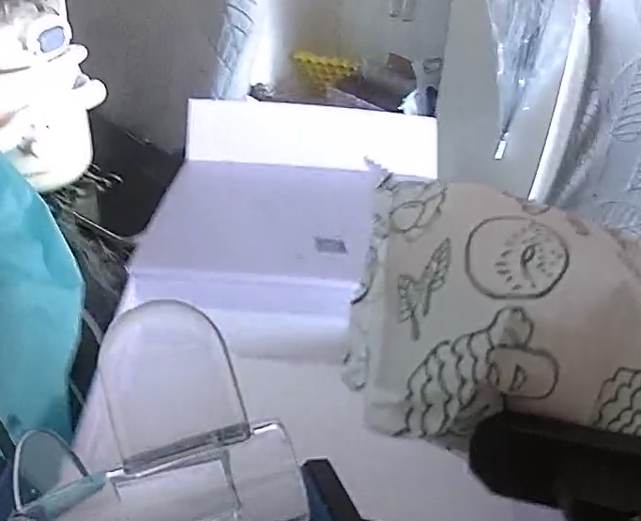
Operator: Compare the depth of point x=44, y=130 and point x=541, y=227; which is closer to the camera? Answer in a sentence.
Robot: The closer one is point x=541, y=227.
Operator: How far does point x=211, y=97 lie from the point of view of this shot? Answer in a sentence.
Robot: The depth is 0.499 meters.
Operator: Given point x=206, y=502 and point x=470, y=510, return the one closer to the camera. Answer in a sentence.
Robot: The nearer one is point x=206, y=502.
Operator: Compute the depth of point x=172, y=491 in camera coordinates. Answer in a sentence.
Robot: It's about 0.096 meters away.
